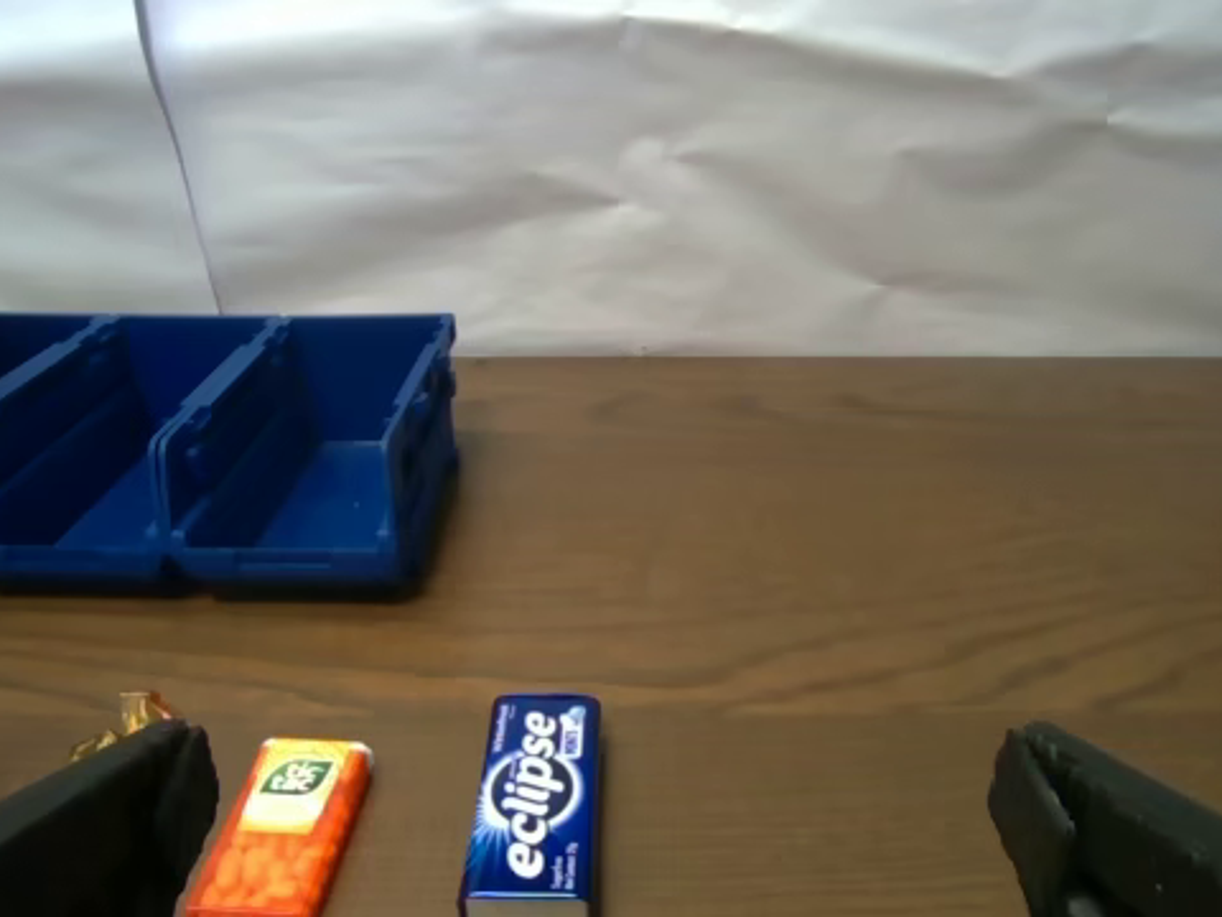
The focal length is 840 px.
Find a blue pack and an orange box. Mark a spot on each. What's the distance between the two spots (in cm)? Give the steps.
Blue pack: at (530, 857), depth ~ 24.3 cm
Orange box: at (281, 841), depth ~ 25.8 cm
Offset in the image plane ~ 7.9 cm
Depth offset = 25.8 - 24.3 = 1.5 cm
Total distance = sqrt(offset in the image plane**2 + depth offset**2) = sqrt(7.9**2 + 1.5**2) = 8.0 cm
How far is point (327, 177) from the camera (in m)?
0.549
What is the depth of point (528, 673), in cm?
34.2
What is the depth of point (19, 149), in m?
0.542
